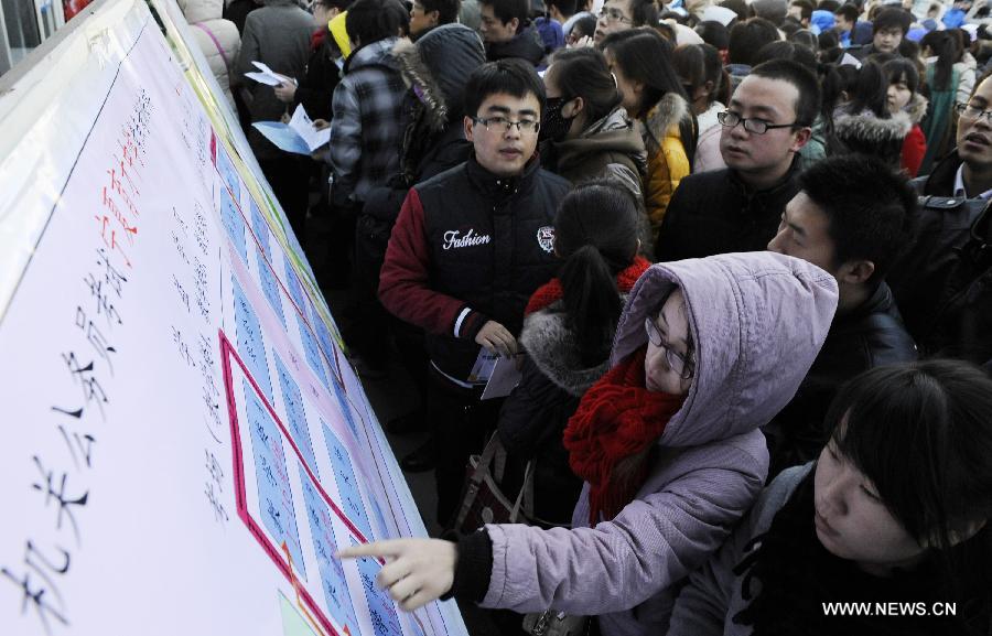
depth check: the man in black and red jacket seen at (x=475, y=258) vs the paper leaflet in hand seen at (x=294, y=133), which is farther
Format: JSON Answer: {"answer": "paper leaflet in hand"}
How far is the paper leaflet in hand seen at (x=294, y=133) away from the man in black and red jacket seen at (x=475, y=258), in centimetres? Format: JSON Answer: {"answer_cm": 152.0}
